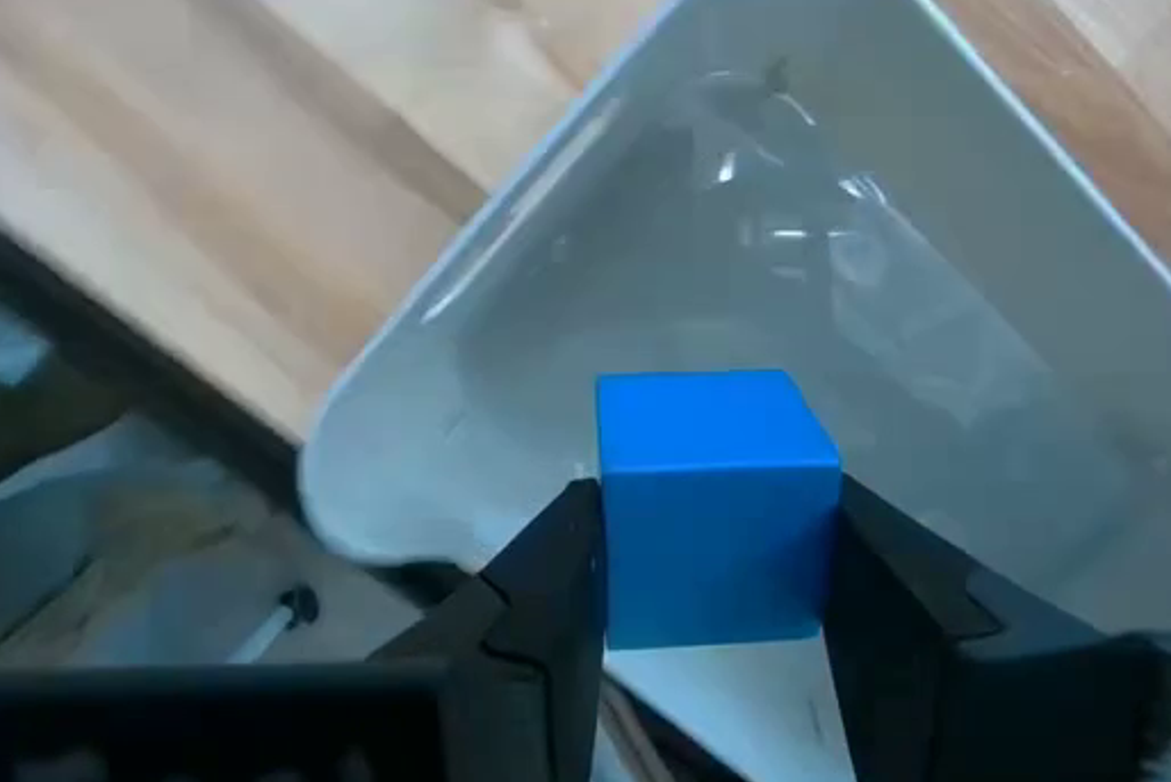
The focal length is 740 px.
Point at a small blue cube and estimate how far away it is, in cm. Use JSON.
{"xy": [718, 452], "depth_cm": 9.5}
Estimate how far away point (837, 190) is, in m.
0.198
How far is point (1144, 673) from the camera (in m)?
0.040
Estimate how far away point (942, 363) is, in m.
0.210
